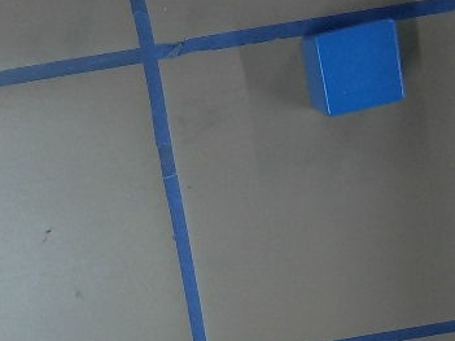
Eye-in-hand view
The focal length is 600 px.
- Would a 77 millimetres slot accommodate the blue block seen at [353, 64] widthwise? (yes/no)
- yes
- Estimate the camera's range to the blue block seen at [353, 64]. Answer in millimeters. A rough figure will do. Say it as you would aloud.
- three hundred sixty-seven millimetres
